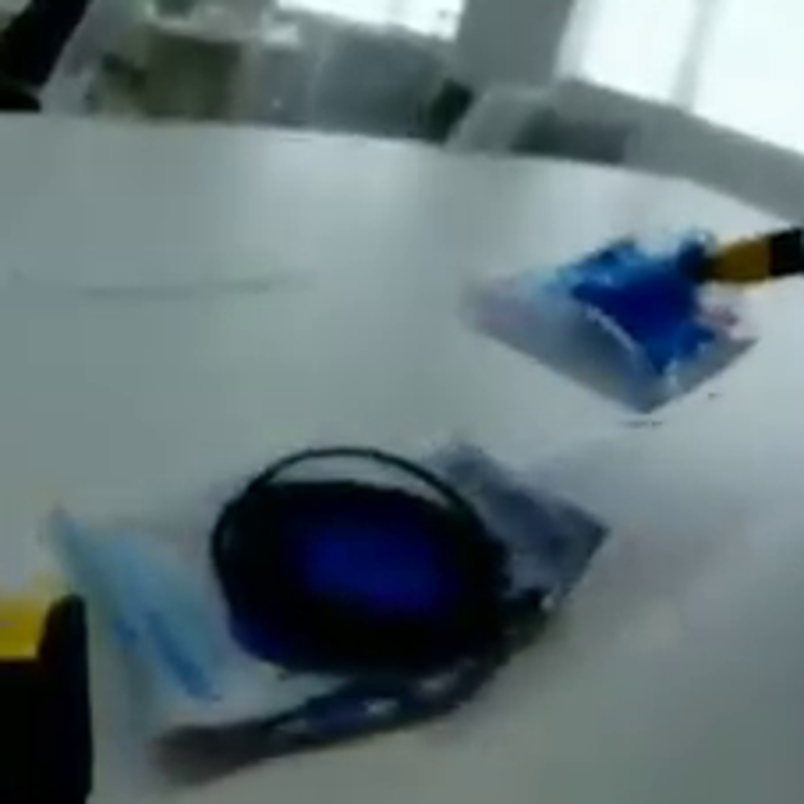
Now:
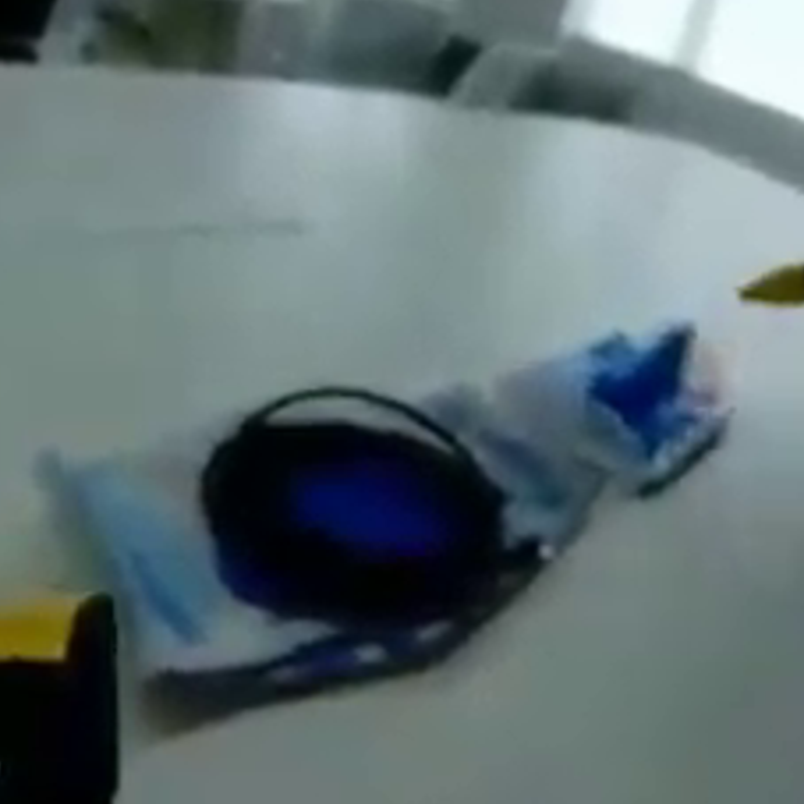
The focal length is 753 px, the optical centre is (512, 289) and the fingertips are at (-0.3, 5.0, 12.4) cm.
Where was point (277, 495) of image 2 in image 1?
[285, 552]
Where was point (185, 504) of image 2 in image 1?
[196, 563]
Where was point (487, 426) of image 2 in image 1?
[488, 480]
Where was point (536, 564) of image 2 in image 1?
[539, 616]
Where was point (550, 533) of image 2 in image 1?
[552, 584]
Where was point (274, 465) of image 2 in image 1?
[282, 523]
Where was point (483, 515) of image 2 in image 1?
[486, 568]
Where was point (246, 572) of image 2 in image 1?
[257, 628]
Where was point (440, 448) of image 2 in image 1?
[443, 502]
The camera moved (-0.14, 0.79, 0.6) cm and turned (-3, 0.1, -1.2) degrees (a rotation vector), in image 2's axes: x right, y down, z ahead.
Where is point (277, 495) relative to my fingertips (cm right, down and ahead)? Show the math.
In image 1: (285, 552)
Lens distortion: too large to triangulate
Estimated depth ~ 26.3 cm
Right of the camera ~ -8.7 cm
Down from the camera ~ 7.6 cm
From the fingertips = (right, down, depth) - fingertips = (-8.7, 7.6, 26.3) - (-0.3, 5.0, 12.4) = (-8.4, 2.6, 13.9) cm
Between the fingers? no
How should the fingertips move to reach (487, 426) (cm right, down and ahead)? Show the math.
In image 1: (488, 480)
Lens distortion: too large to triangulate
Estimated depth ~ 35.5 cm
Right of the camera = (x - centre x) * depth / focal length = (487 - 512) * 35.5 / 753 = -1.2 cm
Down from the camera = (y - centre y) * depth / focal length = (426 - 289) * 35.5 / 753 = 6.5 cm
From the fingertips = (right, down, depth) - fingertips = (-1.2, 6.5, 35.5) - (-0.3, 5.0, 12.4) = (-0.9, 1.5, 23.1) cm
Between the fingers? no
